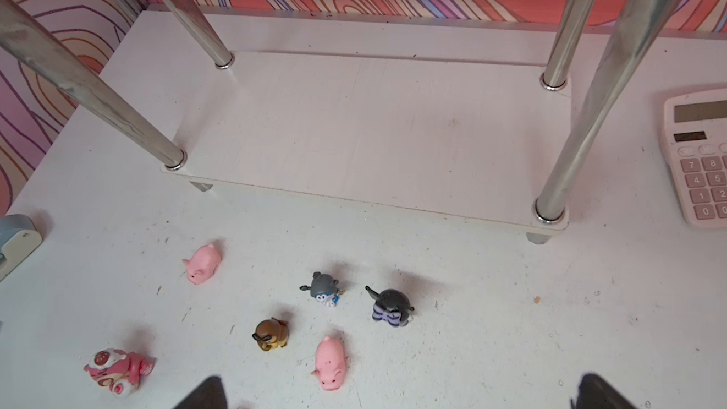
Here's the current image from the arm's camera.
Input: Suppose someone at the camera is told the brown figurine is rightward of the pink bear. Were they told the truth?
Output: yes
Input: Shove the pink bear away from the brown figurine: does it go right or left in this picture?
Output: left
